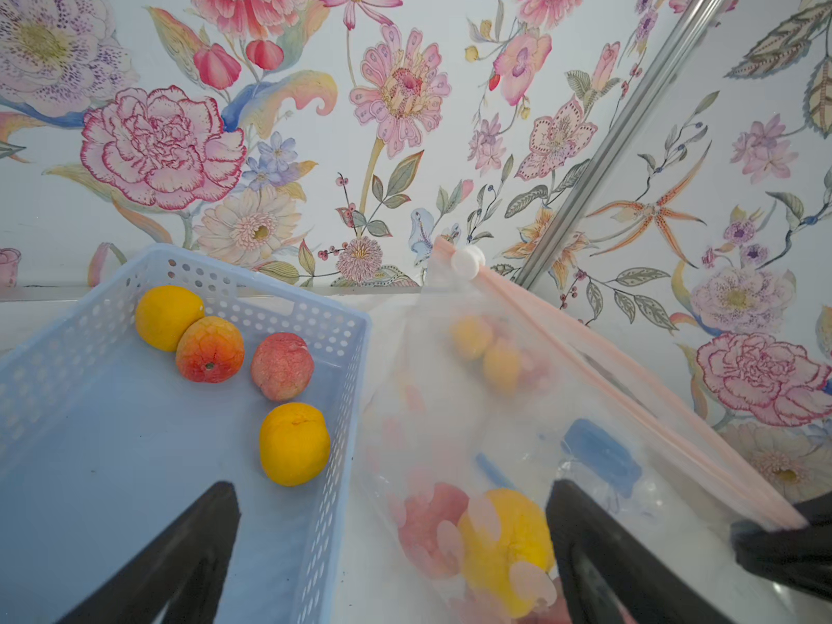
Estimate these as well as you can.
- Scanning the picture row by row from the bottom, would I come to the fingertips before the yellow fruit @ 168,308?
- Yes.
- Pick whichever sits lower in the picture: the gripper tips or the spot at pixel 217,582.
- In the picture, the spot at pixel 217,582 appears lower than the gripper tips.
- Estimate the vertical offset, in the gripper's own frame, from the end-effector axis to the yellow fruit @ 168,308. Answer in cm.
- Move the gripper 7.4 cm down.
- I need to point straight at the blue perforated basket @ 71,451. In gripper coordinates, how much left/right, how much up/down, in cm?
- Go 26.0 cm left and 13.8 cm down.
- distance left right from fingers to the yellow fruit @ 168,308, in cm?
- About 22.6 cm left.
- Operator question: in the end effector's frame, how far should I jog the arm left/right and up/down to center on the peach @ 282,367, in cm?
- Go 11.4 cm left and 12.8 cm down.
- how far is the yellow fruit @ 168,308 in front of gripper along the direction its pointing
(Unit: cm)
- That'd be 24.8 cm.
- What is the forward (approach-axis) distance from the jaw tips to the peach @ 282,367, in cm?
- Roughly 23.1 cm.
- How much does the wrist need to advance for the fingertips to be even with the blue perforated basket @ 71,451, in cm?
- 13.8 cm from the fingertips.
